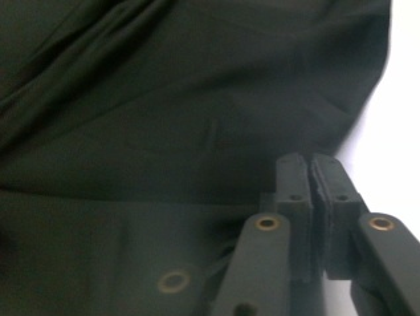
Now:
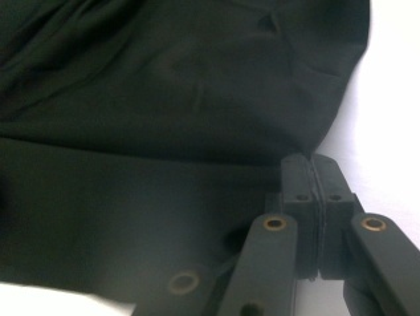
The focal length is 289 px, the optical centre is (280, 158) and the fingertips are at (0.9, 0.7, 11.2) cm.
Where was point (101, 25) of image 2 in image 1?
[110, 55]
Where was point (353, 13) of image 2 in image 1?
[372, 38]
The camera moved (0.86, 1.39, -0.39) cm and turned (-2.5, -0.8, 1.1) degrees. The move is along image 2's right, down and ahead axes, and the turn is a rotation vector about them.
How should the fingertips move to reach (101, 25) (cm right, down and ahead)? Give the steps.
Match in image 1: (110, 55)
Lens distortion: small
Without the rotation = (110, 55) rotated by (2.5, 0.8, -1.1) degrees = (111, 45)
Shift in y = 45 - 25 = 20 px
Pixels from centre = 45 - 158 = -113 px
Depth = (focal length * move down - pixels from centre * move ahead) / shift = (289 * 1.39 - (-113) * (-0.39)) / 20 = (401.71 - 44.07) / 20 = 357.64 / 20 = 17.9 cm
Right of the camera = (x - centre x) * depth / focal length = (101 - 280) * 17.9 / 289 = -11.1 cm
Down from the camera = (y - centre y) * depth / focal length = (25 - 158) * 17.9 / 289 = -8.2 cm
From the fingertips = (right, down, depth) - fingertips = (-11.1, -8.2, 17.9) - (0.9, 0.7, 11.2) = (-12.0, -8.9, 6.7) cm
If I closed now, would that point be between the fingertips? no
